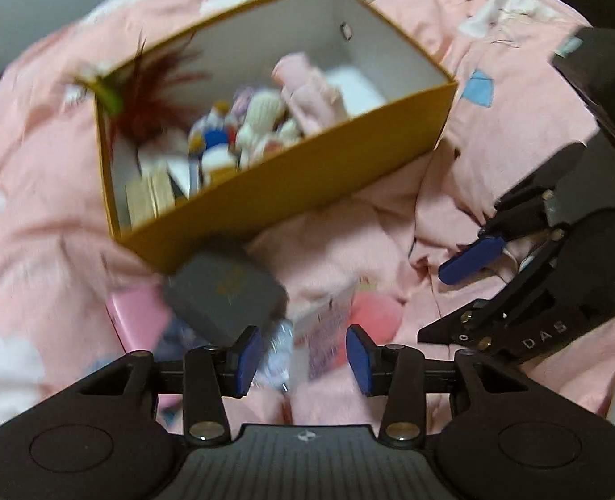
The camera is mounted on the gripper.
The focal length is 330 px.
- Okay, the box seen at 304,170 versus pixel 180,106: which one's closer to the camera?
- The box seen at 304,170.
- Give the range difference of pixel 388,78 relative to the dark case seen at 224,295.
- 8.5 centimetres.
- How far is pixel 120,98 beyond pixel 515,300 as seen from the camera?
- 16.2 centimetres.
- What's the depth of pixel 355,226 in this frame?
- 30.6 centimetres.
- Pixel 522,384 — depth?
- 6.8 centimetres.
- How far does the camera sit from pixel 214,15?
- 28.2 centimetres.
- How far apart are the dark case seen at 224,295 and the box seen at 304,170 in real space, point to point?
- 11.2 centimetres.
